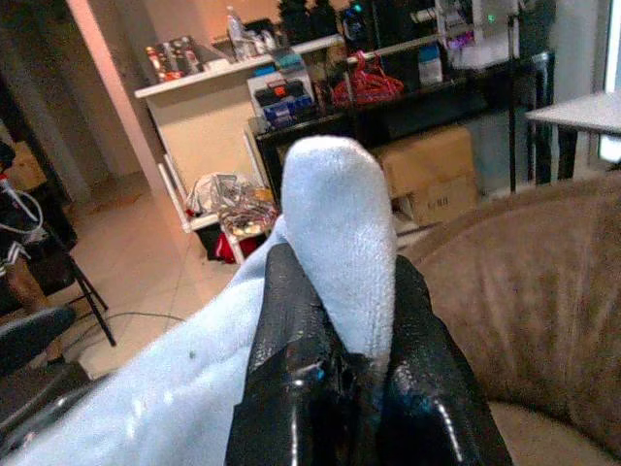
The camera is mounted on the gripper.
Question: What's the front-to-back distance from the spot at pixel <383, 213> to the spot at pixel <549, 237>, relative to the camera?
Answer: Approximately 0.51 m.

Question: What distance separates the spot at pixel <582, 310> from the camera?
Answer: It's 0.54 m away.

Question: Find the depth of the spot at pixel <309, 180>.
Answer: Looks like 0.06 m.

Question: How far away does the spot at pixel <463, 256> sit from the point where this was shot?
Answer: Its depth is about 0.63 m.

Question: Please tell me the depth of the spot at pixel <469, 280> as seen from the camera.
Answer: It's 0.62 m away.

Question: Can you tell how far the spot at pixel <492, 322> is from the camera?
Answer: 0.62 m or so.

